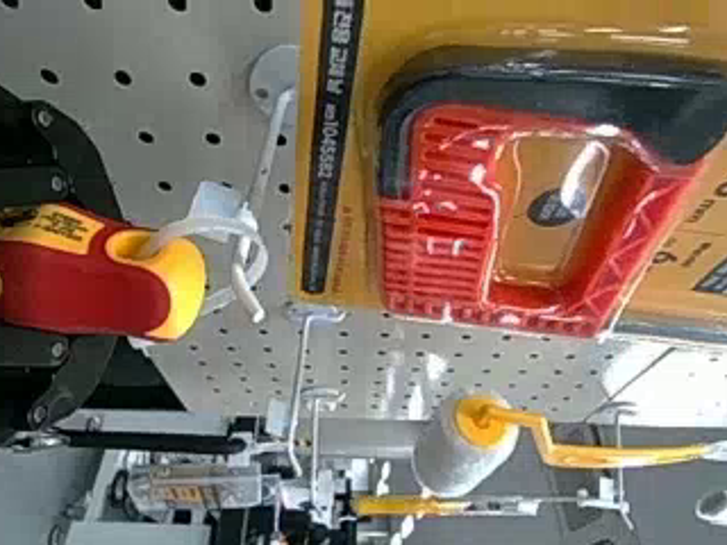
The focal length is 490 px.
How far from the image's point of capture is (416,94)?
0.332ft

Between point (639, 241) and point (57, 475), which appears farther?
point (57, 475)

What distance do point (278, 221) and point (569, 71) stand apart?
18.0 cm

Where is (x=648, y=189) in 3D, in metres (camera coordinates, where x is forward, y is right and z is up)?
(0.119, 0.067, 0.020)

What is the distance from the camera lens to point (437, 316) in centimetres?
16.1

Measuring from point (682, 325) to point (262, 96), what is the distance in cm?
17.6

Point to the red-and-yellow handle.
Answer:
(76,273)

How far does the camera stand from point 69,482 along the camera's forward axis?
4.906 ft

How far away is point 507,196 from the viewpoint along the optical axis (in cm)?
12.9

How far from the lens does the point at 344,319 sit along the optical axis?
0.34 meters

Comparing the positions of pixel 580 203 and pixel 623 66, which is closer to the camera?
pixel 623 66

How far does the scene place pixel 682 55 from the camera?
9.9 cm

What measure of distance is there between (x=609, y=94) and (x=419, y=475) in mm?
252

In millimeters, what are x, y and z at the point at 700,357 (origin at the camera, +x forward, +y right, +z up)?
(383, 256, -65)

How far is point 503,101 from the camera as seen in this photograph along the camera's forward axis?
101 mm

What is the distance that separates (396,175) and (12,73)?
0.17m

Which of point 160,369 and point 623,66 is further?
point 160,369

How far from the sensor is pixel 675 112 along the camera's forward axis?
0.10 metres
